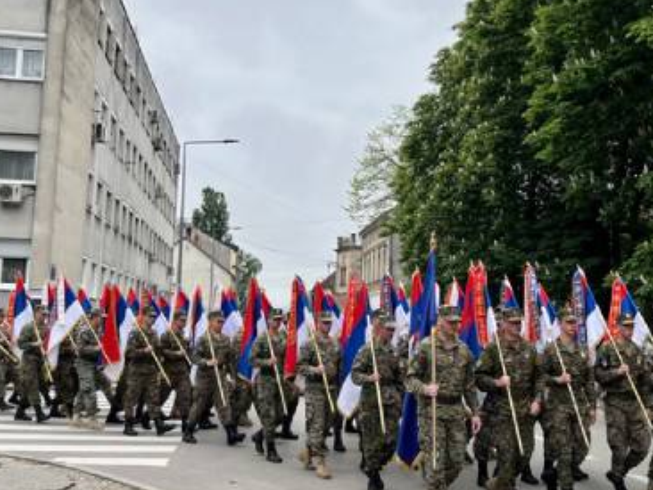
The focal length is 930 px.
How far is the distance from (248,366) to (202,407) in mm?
1034

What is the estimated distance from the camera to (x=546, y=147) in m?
23.9

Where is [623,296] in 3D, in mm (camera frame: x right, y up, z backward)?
(3442, -601, -10545)

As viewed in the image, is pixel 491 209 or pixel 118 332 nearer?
pixel 118 332

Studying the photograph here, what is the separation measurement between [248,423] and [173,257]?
177ft

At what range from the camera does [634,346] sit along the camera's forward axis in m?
9.71

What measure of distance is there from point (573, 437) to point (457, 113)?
84.3 feet

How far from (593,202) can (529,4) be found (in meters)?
6.28

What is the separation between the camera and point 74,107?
3106cm

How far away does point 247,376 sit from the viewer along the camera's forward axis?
509 inches

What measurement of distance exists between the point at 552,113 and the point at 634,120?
2105 mm

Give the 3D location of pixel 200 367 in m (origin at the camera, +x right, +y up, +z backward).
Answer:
(-1.76, -1.73, -13.26)

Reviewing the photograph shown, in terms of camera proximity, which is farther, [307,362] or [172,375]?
[172,375]

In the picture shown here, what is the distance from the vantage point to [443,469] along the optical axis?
8.03m

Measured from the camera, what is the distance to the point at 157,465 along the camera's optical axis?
11.0 meters

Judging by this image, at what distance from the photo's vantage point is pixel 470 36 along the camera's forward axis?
30.5 metres

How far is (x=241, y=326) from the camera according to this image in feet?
45.8

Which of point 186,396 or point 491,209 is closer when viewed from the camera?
point 186,396

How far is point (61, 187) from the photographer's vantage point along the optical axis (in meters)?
29.8

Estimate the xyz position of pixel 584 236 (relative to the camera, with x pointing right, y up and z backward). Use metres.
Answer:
(7.71, 0.26, -27.26)

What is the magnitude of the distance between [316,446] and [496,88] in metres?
20.8

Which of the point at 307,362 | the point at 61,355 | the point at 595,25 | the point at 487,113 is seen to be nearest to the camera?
the point at 307,362

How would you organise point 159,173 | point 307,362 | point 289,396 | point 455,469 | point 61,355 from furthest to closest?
point 159,173
point 61,355
point 289,396
point 307,362
point 455,469
